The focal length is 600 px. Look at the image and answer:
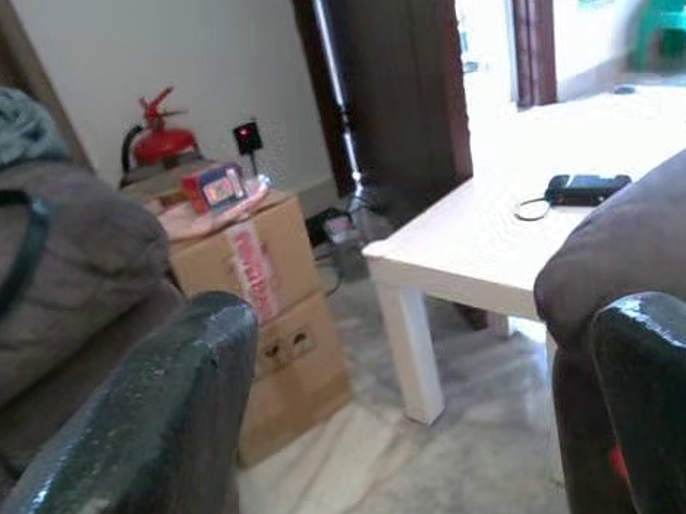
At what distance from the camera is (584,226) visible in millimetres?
398

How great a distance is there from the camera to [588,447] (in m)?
0.444

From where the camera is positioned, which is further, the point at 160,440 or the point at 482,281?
the point at 482,281

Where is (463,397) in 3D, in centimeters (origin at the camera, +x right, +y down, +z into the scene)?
(22.6, 26.5, 108.2)

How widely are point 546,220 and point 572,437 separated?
0.471 metres

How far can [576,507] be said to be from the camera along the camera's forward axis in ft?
1.667

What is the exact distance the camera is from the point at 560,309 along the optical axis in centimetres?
37.5

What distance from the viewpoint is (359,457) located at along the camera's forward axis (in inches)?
40.02

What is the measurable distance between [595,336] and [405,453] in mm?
961

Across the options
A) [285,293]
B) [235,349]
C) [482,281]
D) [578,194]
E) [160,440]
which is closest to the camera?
[160,440]

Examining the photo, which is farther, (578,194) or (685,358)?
(578,194)

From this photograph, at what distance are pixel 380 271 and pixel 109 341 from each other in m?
0.413

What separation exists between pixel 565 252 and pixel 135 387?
36.3 centimetres

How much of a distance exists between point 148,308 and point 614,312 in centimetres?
62.8

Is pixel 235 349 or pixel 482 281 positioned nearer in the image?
pixel 235 349

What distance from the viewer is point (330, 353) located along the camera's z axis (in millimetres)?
1089

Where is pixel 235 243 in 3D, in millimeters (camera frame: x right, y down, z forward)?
(-168, -19, 939)

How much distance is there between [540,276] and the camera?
0.396 m

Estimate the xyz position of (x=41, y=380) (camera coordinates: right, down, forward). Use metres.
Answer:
(-0.304, 0.125, 0.611)

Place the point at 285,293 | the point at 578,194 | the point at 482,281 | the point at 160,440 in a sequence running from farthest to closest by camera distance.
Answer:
the point at 285,293 → the point at 578,194 → the point at 482,281 → the point at 160,440

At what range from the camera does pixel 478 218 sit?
36.43 inches

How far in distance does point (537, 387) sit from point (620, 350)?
104.5 centimetres

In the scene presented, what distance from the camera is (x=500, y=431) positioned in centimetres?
99.1
